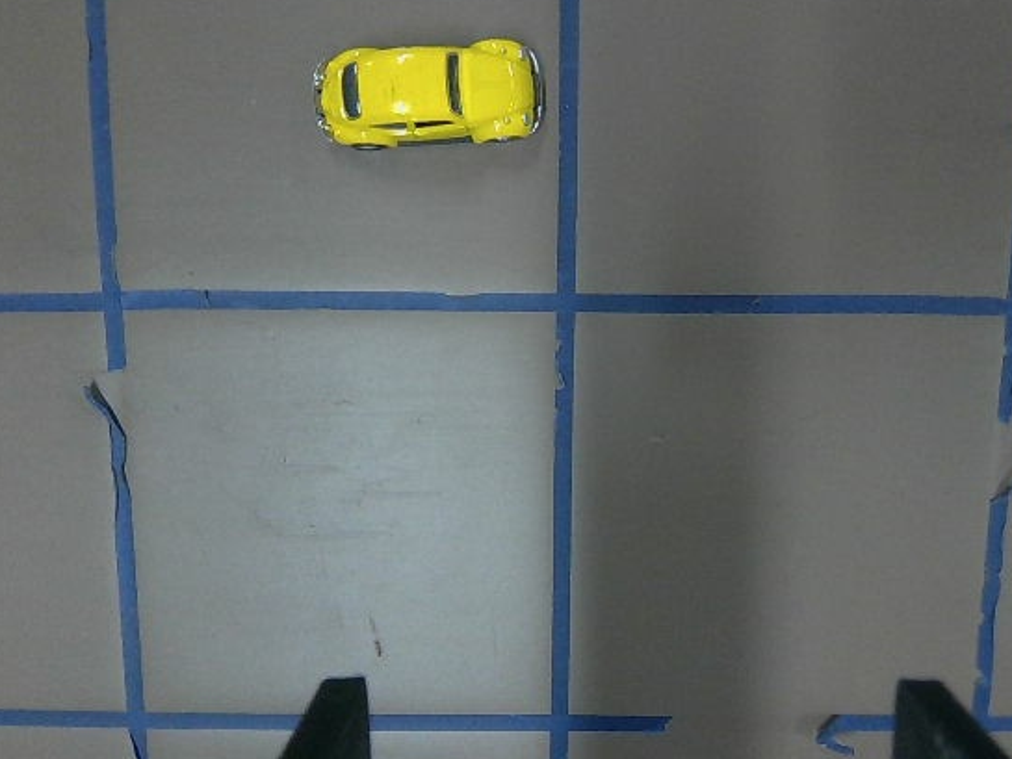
A gripper closing on the car needs an opening of about 4.4 cm.
Judging from the image, the car is about 11.3 cm long.
The depth of the car is 41.6 cm.
